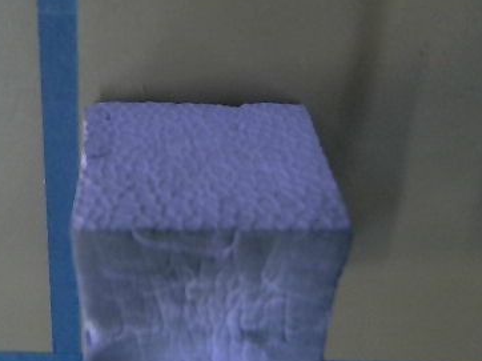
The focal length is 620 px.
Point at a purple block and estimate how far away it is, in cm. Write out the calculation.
Location: (207, 271)
Endpoints: (76, 269), (342, 269)
Span in the image = 342 - 76 = 266 px
Actual span ≈ 5.5 cm
Depth = focal length * actual span / span in the image = 620 * 5.5 / 266 = 12.8 cm
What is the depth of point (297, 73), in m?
0.166
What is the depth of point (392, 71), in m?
0.166
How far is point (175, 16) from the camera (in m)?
0.158
